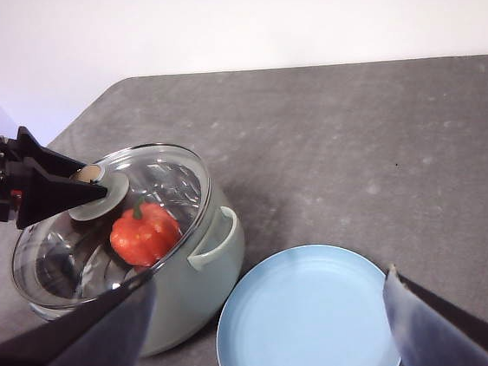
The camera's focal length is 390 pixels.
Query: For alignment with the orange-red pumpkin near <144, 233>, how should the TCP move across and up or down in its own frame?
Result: left: 14.8 cm and down: 12.7 cm
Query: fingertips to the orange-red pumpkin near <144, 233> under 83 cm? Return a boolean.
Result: true
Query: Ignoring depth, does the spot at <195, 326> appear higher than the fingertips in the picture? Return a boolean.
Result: false
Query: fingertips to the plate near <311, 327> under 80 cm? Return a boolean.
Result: true
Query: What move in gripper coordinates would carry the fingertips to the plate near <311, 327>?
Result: right: 4.5 cm, down: 20.7 cm and forward: 23.3 cm
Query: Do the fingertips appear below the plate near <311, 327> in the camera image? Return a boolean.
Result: false
